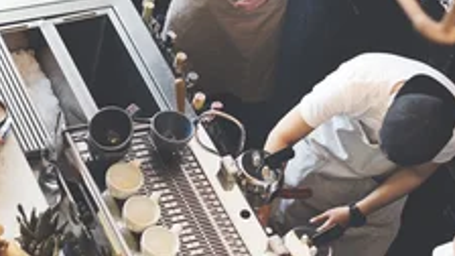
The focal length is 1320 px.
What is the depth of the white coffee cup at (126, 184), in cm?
363.1
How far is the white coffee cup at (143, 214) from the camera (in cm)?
355.1
